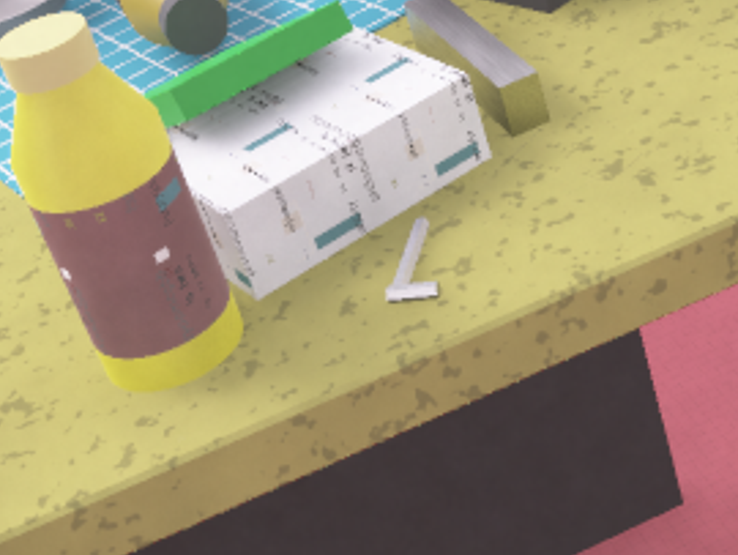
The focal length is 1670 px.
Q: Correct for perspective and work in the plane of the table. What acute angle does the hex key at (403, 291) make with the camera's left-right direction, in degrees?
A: 77
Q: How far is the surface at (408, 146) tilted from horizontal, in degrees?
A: 90
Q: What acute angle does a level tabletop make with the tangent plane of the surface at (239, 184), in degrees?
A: 0
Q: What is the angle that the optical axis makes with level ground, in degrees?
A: 32
